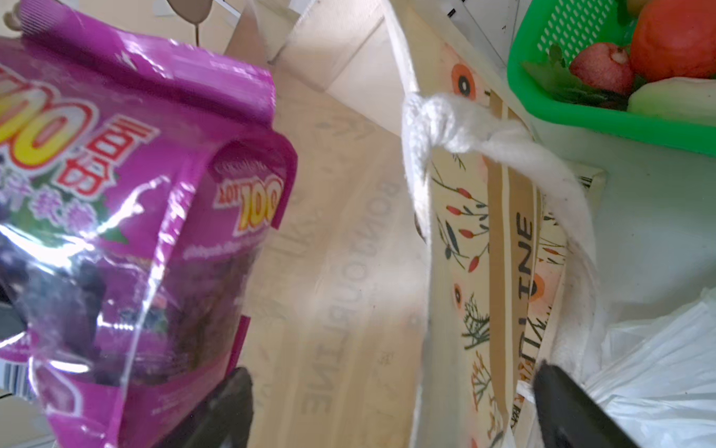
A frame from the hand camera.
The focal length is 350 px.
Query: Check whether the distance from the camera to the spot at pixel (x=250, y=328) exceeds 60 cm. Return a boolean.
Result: False
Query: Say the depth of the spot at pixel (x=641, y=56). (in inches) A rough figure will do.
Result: Around 10 in
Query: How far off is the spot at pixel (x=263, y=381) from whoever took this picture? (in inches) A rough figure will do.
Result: Around 11 in
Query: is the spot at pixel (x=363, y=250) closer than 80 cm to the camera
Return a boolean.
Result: True
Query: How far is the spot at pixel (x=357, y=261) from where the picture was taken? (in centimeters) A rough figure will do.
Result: Around 34 cm
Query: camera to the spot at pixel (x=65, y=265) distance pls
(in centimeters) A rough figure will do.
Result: Around 12 cm
